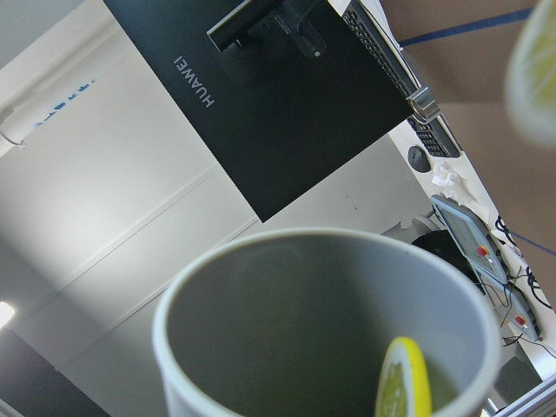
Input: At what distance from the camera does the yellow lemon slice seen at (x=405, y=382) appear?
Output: about 0.106 meters
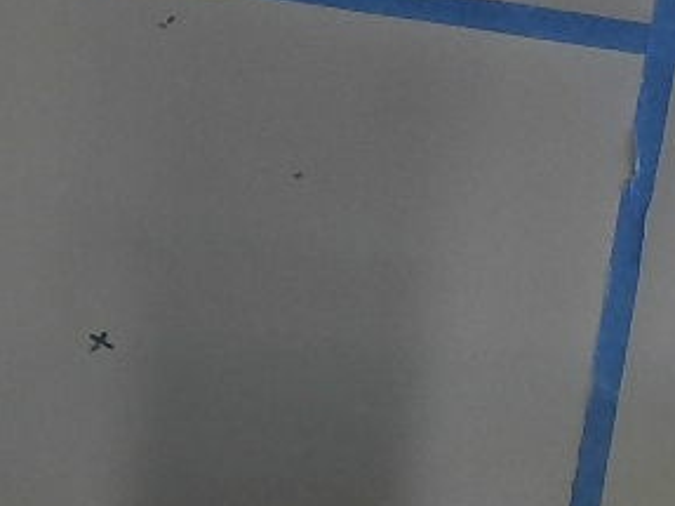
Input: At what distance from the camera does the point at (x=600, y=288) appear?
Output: about 0.345 meters
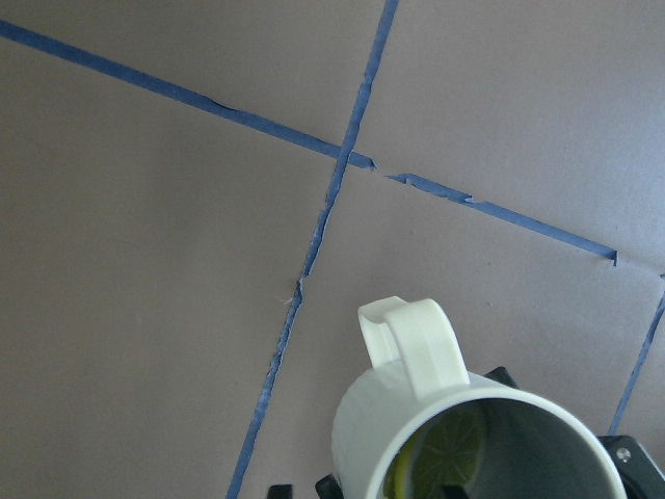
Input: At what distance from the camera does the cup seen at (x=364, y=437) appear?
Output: about 0.179 meters
